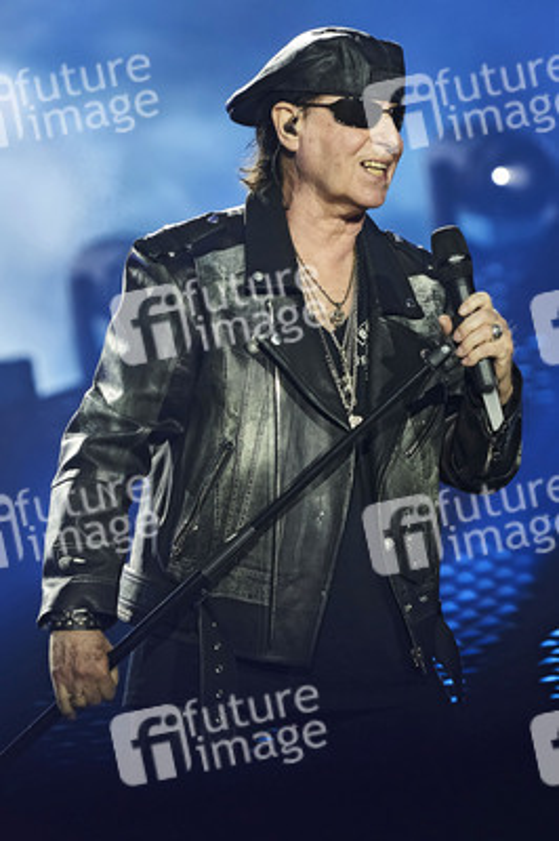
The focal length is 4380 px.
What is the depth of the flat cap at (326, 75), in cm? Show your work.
Edge pixels: (226, 102), (404, 63)
Actual span ≈ 22.9 cm
Span in the image = √((404 - 226)² + (102 - 63)²) = 182 px
Depth = focal length · actual span / span in the image = 4380 · 22.9 / 182 = 551.1 cm
